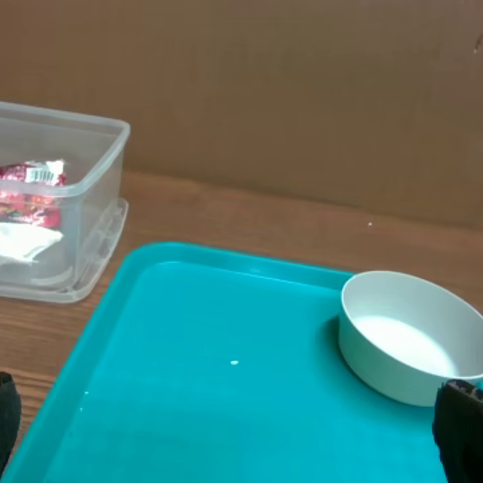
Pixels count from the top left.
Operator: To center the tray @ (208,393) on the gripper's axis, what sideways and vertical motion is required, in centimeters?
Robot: 1.4 centimeters left and 15.2 centimeters down.
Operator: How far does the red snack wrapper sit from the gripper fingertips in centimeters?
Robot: 28.1 centimeters.
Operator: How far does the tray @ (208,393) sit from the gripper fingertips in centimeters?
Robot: 21.6 centimeters.
